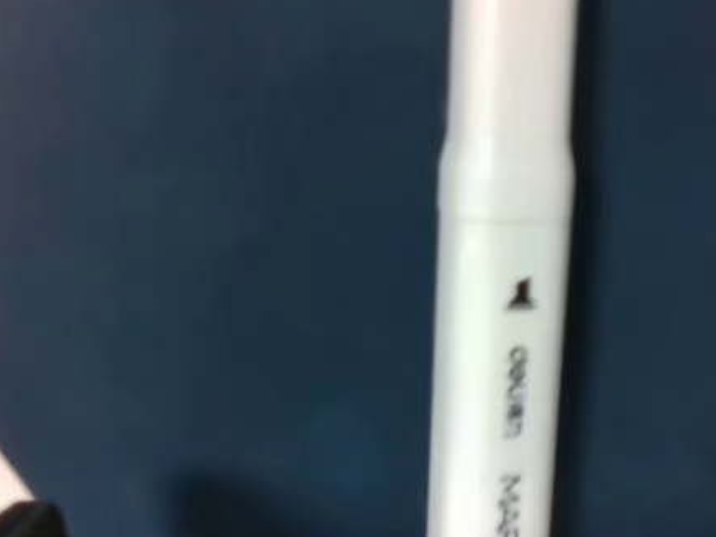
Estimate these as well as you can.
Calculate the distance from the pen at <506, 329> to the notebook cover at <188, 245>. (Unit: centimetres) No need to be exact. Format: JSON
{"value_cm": 5}
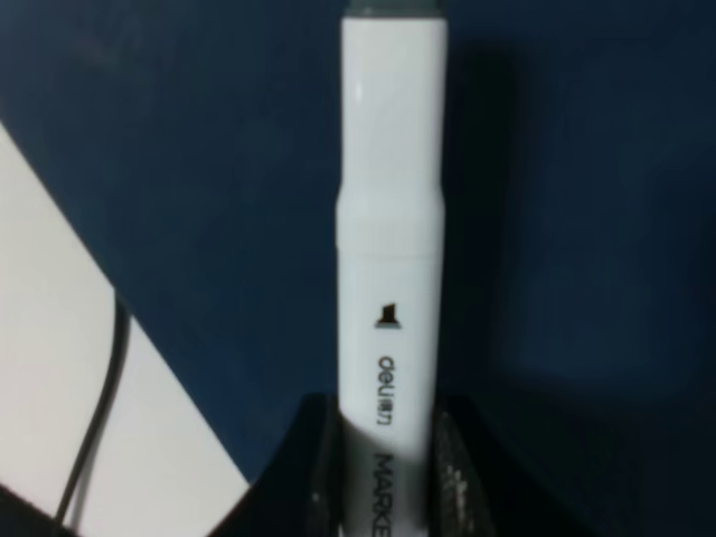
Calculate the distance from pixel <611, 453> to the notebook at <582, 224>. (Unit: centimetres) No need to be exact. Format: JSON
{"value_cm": 5}
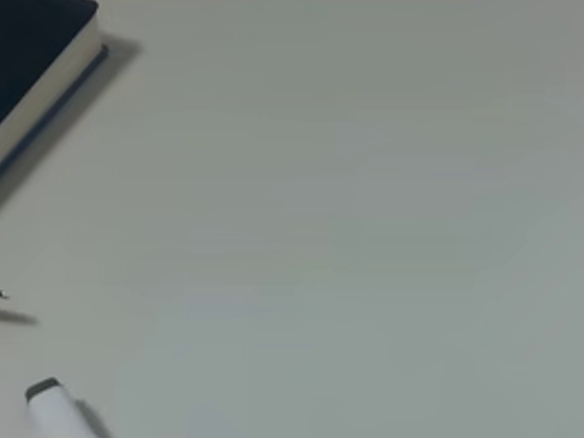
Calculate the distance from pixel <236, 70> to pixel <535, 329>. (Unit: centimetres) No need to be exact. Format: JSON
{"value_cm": 17}
